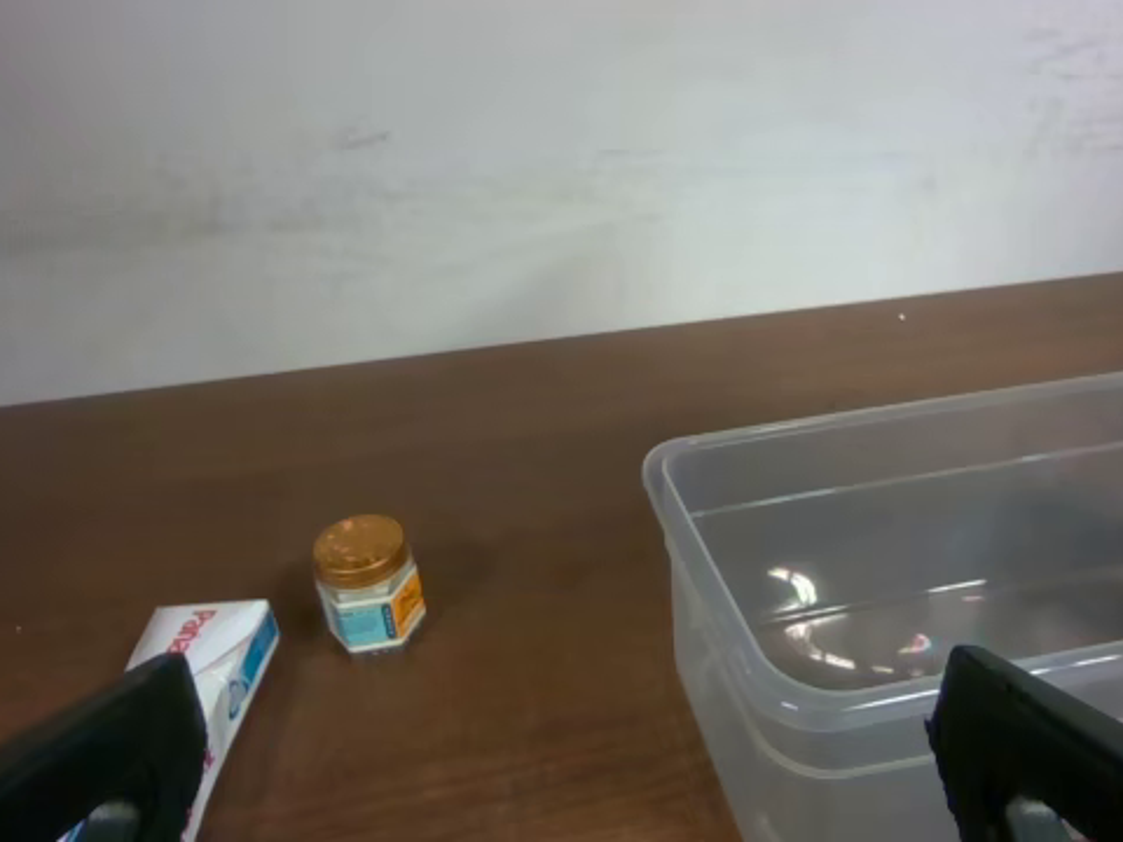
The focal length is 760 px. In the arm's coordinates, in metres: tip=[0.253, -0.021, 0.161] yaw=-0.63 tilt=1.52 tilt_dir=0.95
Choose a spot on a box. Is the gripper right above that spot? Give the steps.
Box: pixel (892, 534)
Going straight down, the gripper lands: below the image
Error right in the image ~ 0.126 m
Error up in the image ~ 0.194 m
Image right, in the arm's axes = (cos(yaw), sin(yaw)) = (cos(-0.63), sin(-0.63)) = (0.808, -0.589)
Image up, in the arm's axes = (-sin(yaw), cos(yaw)) = (0.589, 0.808)
Move = error right * image right + error up * image up = 0.126 * (0.808, -0.589) + 0.194 * (0.589, 0.808) = (0.216, 0.083) m
Goal = tip + move = (0.253, -0.021) + (0.216, 0.083) = (0.469, 0.062) m
Distance to move = sqrt(0.216**2 + 0.083**2) = 0.231 m
Lined up (within 0.02 m)? 0.231 >= 0.02, so no
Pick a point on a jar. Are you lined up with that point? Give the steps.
Jar: pixel (368, 583)
Going straight down, the gripper lands: below the image
Error right in the image ~ -0.095 m
Error up in the image ~ 0.178 m
Image right, in the arm's axes = (cos(yaw), sin(yaw)) = (cos(-0.63), sin(-0.63)) = (0.808, -0.589)
Image up, in the arm's axes = (-sin(yaw), cos(yaw)) = (0.589, 0.808)
Move = error right * image right + error up * image up = -0.095 * (0.808, -0.589) + 0.178 * (0.589, 0.808) = (0.028, 0.200) m
Goal = tip + move = (0.253, -0.021) + (0.028, 0.200) = (0.281, 0.179) m
Distance to move = sqrt(0.028**2 + 0.200**2) = 0.202 m
Lined up (within 0.02 m)? 0.202 >= 0.02, so no
